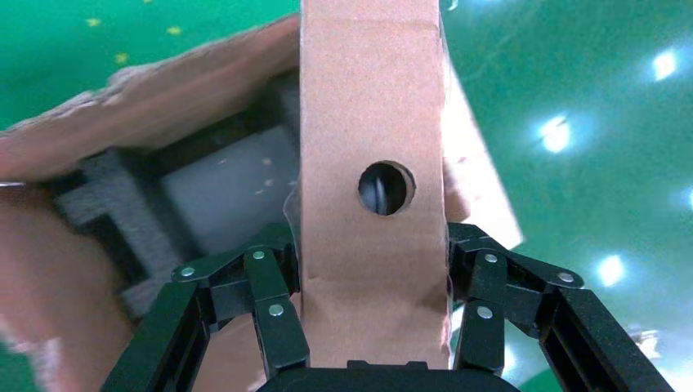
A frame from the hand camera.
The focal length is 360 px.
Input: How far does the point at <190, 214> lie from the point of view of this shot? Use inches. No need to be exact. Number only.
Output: 22
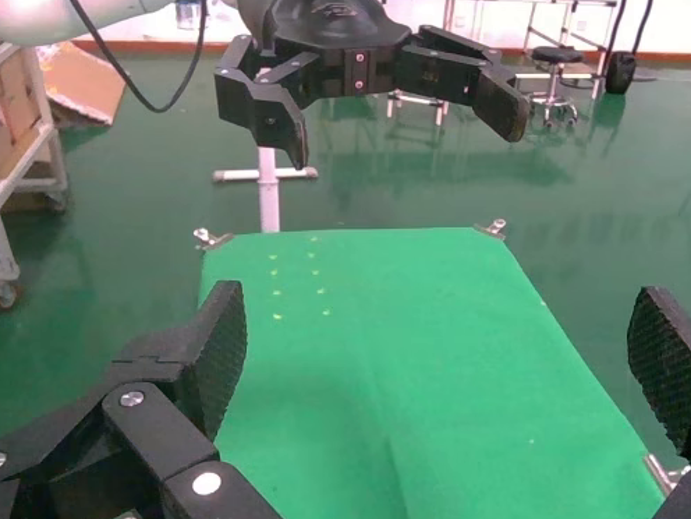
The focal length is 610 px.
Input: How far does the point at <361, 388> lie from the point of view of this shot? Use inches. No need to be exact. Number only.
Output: 38
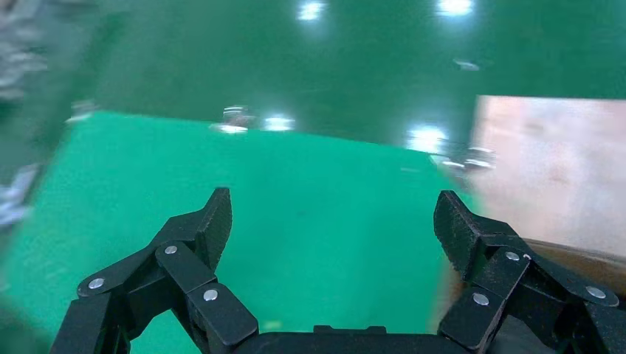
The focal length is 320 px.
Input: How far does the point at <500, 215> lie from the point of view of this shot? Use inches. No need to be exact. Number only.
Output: 18
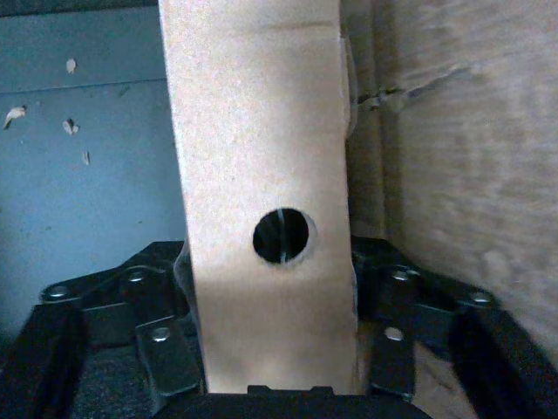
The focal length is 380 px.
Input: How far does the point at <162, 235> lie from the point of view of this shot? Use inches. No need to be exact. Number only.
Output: 10
